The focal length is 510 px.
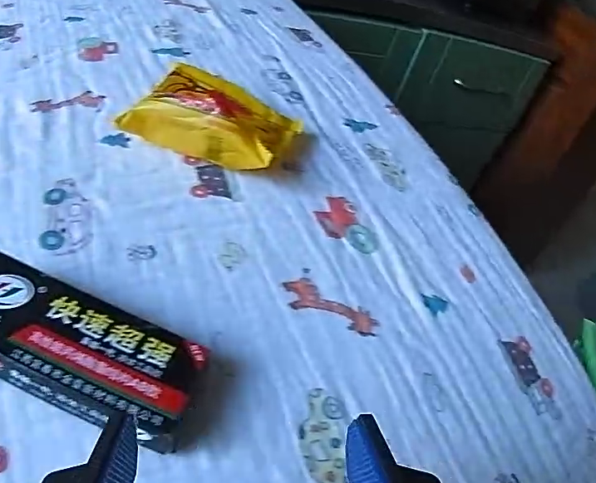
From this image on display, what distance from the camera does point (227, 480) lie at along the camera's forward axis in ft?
0.606

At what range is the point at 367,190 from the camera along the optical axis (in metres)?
0.341

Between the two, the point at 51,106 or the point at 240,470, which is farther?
the point at 51,106

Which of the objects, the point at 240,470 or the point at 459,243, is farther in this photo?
the point at 459,243

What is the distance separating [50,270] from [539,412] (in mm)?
270

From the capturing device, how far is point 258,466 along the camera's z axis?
19.2cm

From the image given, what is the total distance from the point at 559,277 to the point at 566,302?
0.390 feet

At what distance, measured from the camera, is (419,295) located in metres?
0.287

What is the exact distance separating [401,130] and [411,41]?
51.6cm

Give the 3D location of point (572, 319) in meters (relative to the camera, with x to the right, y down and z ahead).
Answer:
(0.945, 0.239, 1.567)

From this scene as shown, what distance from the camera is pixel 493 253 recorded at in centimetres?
33.8

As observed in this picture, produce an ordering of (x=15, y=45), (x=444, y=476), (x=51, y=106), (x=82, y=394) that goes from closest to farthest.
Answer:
(x=82, y=394), (x=444, y=476), (x=51, y=106), (x=15, y=45)

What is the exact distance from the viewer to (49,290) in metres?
0.196

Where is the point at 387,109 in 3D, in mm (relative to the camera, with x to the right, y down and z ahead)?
(79, -116, 434)

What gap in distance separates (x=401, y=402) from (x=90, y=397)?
143 mm

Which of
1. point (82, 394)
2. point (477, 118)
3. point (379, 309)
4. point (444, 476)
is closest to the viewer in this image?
point (82, 394)

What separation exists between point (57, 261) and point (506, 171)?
1.204 metres

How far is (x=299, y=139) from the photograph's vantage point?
1.177ft

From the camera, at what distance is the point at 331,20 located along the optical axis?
75.3 centimetres

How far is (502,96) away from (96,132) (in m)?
0.968

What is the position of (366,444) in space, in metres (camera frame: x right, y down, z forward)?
(0.015, 0.041, 0.099)

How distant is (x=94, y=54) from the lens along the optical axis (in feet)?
1.218

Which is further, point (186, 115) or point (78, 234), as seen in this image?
point (186, 115)
